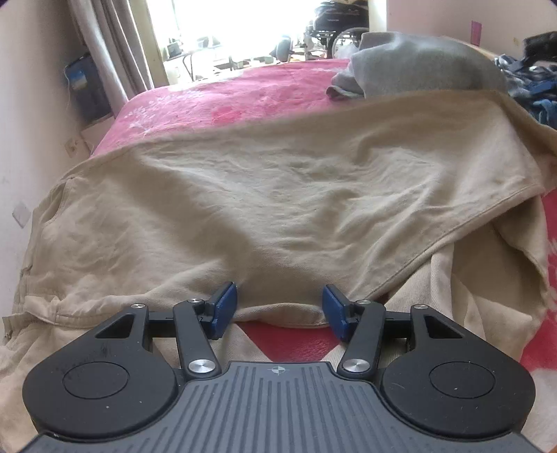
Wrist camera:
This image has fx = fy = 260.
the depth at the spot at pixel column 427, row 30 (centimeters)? 108.2 centimeters
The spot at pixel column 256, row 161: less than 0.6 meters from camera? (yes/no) Yes
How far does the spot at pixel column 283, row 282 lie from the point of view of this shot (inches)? 5.9 inches
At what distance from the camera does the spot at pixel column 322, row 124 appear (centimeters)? 29.1 centimeters
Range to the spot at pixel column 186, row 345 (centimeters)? 6.9 centimeters
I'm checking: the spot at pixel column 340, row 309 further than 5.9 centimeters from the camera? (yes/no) Yes
